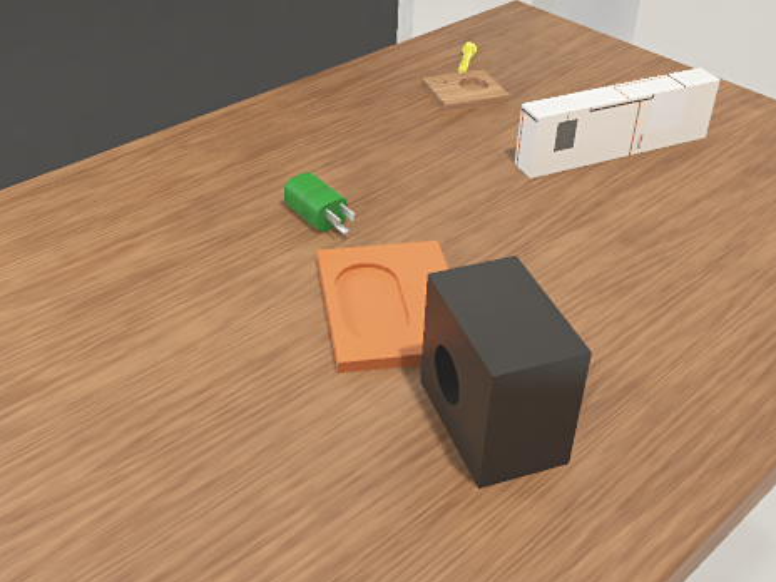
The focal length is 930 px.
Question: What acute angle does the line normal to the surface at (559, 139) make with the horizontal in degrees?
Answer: 0°

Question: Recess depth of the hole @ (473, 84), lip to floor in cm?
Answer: 0.7 centimetres

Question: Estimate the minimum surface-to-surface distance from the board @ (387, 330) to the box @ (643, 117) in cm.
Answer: 12.7 centimetres

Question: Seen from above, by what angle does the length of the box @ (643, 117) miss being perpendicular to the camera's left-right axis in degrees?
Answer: 64°

